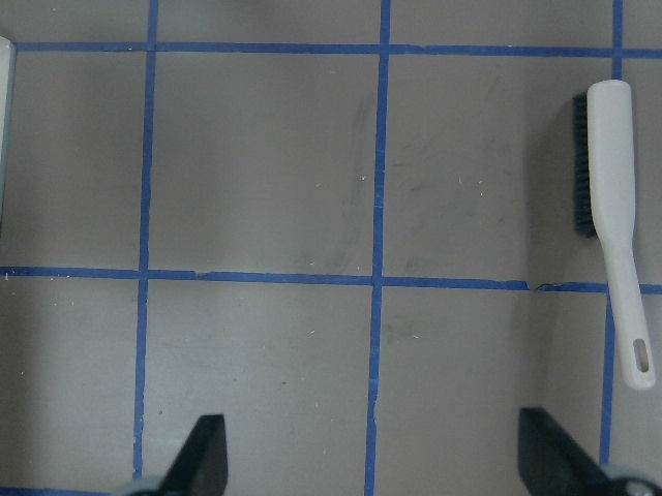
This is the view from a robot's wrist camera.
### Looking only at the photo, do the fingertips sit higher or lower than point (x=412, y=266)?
lower

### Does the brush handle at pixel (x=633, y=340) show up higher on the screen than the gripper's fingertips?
yes

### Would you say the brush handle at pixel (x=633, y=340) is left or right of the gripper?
right

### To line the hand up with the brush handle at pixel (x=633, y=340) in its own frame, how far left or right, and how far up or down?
right: 0.240 m and down: 0.045 m

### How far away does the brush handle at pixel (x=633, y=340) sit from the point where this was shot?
approximately 0.405 m

